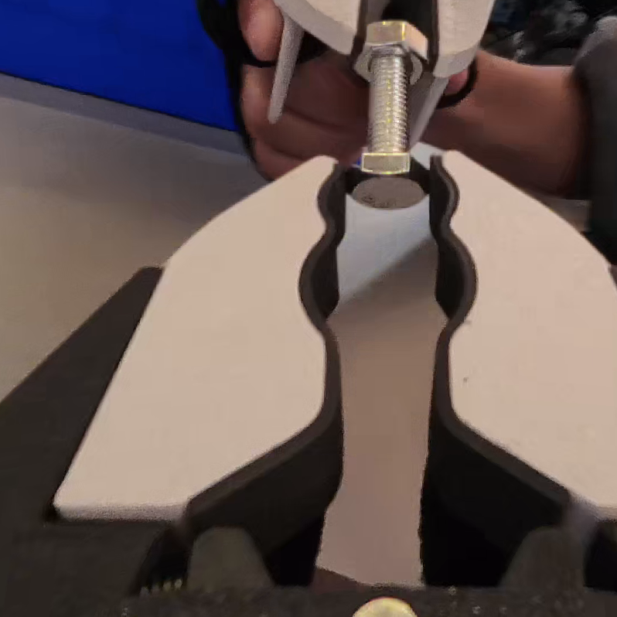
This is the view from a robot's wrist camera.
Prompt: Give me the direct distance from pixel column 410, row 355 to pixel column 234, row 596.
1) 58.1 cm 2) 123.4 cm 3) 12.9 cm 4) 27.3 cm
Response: 4

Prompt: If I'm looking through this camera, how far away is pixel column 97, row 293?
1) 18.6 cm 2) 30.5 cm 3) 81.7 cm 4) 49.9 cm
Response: 2

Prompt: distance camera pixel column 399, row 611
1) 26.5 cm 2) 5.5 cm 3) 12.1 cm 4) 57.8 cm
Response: 2

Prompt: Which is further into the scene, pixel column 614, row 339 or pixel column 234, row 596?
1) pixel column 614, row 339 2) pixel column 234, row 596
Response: 1

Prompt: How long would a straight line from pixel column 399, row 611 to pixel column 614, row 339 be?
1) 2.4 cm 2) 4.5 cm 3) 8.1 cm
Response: 2

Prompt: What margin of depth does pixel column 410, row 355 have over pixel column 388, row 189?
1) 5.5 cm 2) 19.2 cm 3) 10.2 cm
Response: 2

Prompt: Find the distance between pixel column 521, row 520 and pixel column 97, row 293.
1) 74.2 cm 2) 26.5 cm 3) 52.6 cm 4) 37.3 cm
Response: 2

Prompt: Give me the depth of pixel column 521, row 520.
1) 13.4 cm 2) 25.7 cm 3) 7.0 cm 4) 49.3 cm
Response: 3

